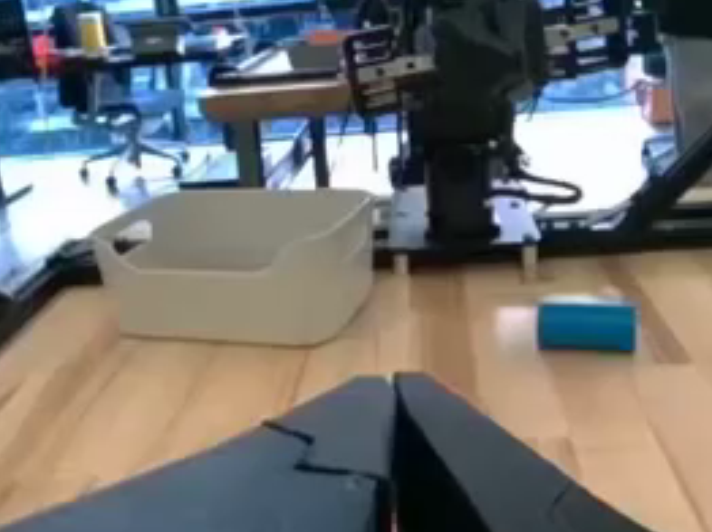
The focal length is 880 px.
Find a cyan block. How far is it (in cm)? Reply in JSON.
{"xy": [580, 321], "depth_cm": 56.5}
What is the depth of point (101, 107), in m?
4.56
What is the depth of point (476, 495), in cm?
7.2
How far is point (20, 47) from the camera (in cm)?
430.3
